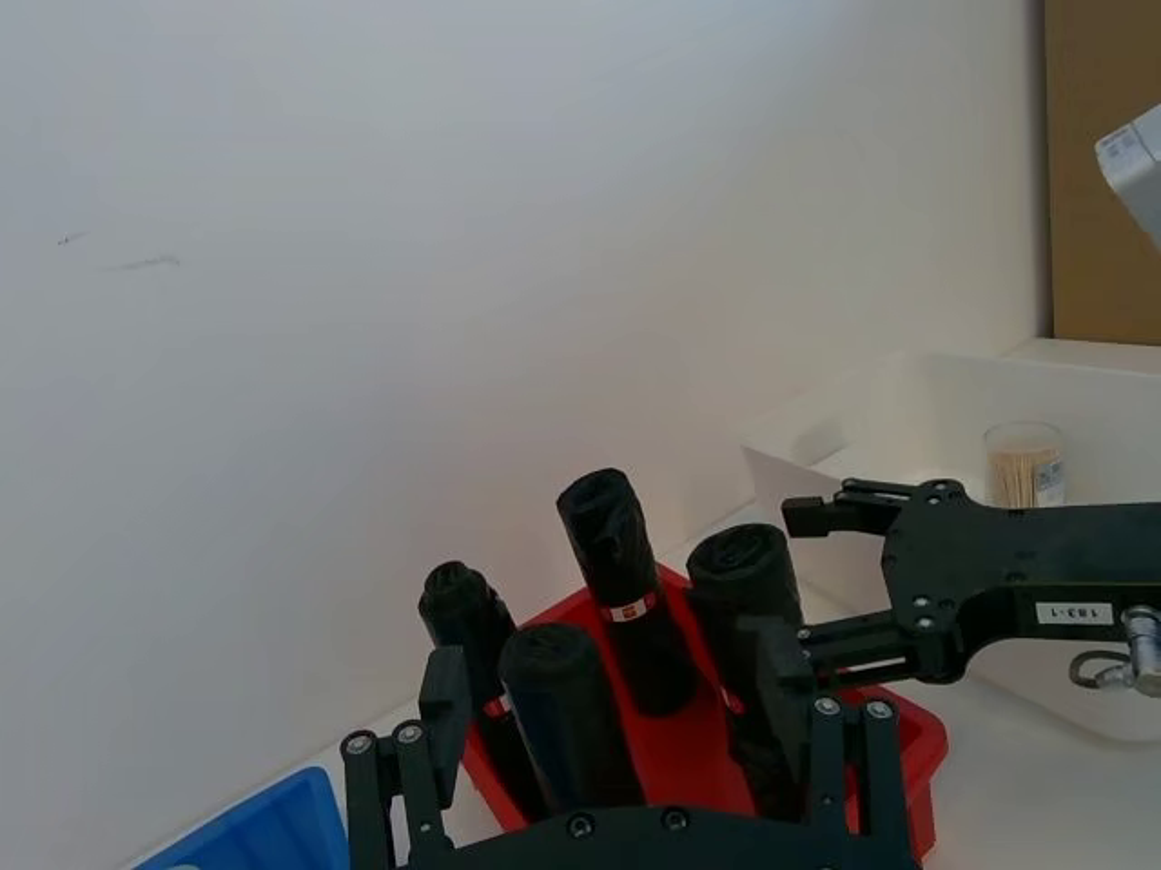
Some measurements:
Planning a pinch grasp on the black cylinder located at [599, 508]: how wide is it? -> That'd be about 3.9 centimetres.
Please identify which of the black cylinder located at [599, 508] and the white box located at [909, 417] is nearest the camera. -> The black cylinder is closer to the camera.
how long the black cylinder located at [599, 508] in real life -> It's about 15.9 centimetres long.
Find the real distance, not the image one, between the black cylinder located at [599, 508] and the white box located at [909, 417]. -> 34.3 centimetres or so.
